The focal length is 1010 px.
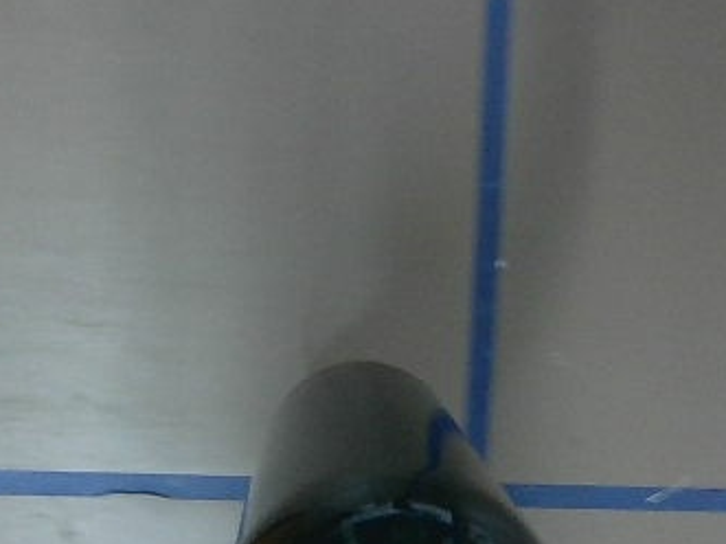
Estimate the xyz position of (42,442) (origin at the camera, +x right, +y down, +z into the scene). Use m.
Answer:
(-0.125, 0.066, 0.389)

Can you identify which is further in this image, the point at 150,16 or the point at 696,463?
the point at 696,463

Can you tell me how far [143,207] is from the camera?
15.14 inches

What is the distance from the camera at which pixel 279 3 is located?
1.254ft

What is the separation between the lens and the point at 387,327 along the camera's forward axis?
0.397m

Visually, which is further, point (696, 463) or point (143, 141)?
point (696, 463)

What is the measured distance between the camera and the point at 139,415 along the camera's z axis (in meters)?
0.391

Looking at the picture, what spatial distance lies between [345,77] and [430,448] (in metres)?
0.203

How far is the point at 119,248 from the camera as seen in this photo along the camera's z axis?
385mm

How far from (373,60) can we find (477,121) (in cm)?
4.5

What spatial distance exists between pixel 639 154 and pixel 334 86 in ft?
0.395

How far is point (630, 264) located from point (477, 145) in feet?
0.253

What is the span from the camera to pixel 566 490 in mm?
409

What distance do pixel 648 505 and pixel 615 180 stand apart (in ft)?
0.436

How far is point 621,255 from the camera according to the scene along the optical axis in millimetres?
402

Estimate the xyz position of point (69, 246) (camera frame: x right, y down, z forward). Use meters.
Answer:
(-0.111, -0.009, 0.383)

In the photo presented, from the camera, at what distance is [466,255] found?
0.397 metres

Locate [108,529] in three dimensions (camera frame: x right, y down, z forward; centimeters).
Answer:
(-10.1, 10.2, 39.4)

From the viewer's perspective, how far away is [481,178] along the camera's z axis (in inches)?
15.54

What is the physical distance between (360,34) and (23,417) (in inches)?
7.67
